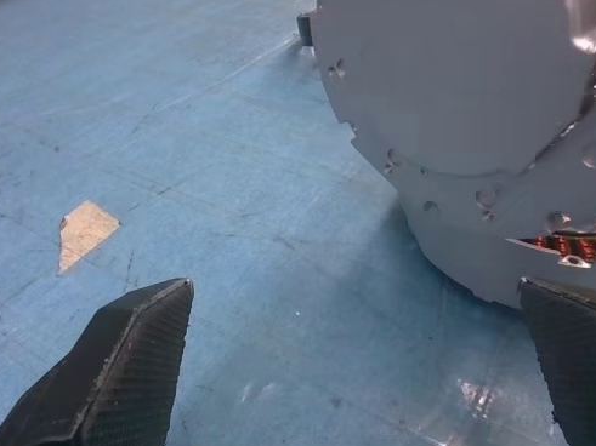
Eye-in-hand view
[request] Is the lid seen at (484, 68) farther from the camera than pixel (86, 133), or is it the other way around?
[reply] Pixel (86, 133).
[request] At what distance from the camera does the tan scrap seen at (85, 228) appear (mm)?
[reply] I'd say 181 millimetres.
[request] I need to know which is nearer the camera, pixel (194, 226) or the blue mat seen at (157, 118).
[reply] pixel (194, 226)
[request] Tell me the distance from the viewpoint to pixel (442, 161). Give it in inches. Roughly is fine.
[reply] The depth is 4 inches.
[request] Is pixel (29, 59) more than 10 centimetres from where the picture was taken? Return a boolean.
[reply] true
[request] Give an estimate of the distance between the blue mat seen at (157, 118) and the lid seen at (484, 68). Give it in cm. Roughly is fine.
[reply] It's about 18 centimetres.
